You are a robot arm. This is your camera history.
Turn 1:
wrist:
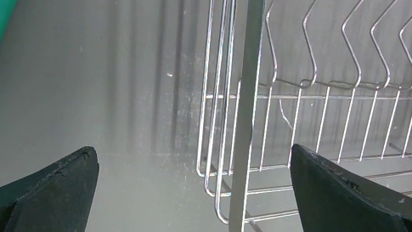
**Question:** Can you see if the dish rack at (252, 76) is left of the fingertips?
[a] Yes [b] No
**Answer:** b

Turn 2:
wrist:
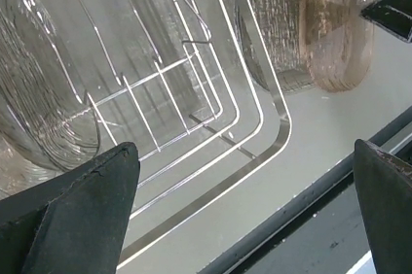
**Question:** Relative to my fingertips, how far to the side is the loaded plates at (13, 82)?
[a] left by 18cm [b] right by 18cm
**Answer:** a

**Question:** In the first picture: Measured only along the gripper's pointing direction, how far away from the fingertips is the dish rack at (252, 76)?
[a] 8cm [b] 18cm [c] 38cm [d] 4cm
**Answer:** d

